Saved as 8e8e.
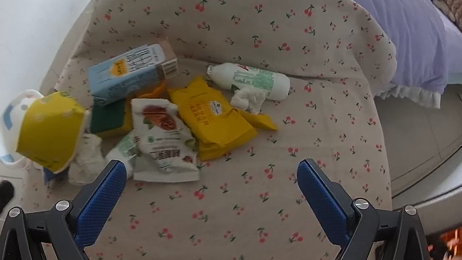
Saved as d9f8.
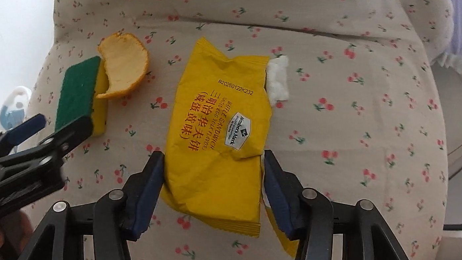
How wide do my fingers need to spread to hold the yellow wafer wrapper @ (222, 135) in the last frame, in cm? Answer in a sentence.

To fit around the yellow wafer wrapper @ (222, 135) in the last frame, the fingers should spread 5.7 centimeters.

